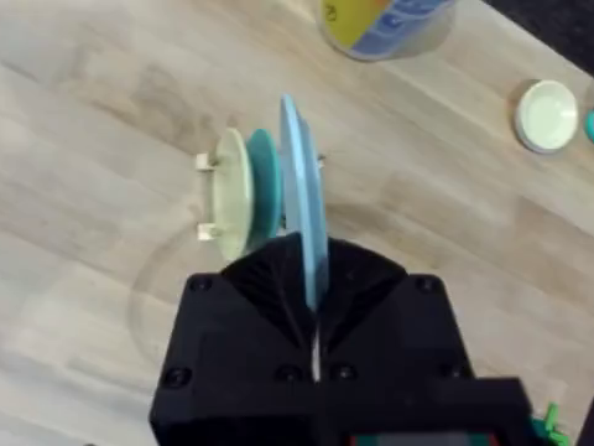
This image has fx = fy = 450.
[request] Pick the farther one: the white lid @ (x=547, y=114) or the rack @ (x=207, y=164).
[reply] the white lid
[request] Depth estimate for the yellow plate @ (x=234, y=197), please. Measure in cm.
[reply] roughly 38.8 cm
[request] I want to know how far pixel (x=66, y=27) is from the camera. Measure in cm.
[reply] roughly 42.2 cm
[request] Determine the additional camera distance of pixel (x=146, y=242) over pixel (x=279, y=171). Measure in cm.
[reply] roughly 9.6 cm
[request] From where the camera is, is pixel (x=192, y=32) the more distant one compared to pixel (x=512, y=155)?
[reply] no
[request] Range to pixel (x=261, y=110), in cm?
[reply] roughly 46.3 cm
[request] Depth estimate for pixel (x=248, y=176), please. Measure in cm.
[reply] roughly 34.1 cm
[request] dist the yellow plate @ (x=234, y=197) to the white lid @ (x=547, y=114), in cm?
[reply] roughly 38.7 cm
